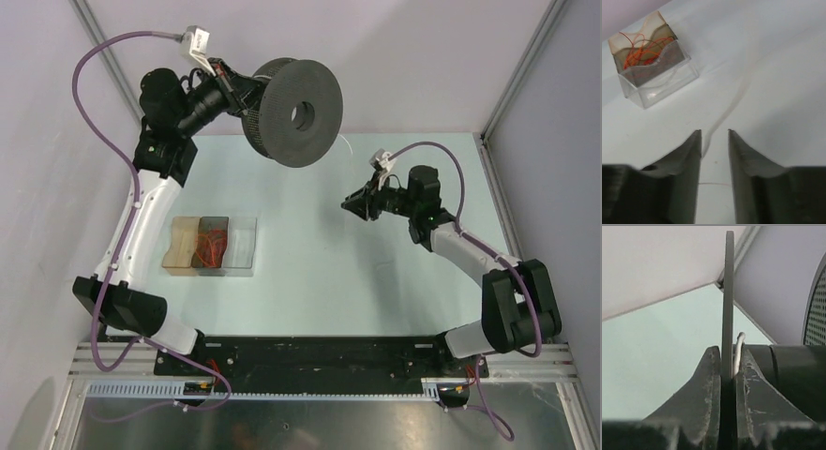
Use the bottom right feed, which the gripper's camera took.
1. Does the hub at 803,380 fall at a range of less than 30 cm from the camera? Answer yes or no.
yes
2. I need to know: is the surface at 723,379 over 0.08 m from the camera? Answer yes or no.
yes
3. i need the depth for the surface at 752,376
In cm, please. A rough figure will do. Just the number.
11
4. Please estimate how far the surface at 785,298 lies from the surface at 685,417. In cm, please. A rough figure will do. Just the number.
91
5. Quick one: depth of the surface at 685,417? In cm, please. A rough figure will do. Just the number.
8
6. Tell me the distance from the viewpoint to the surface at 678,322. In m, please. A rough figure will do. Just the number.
0.87
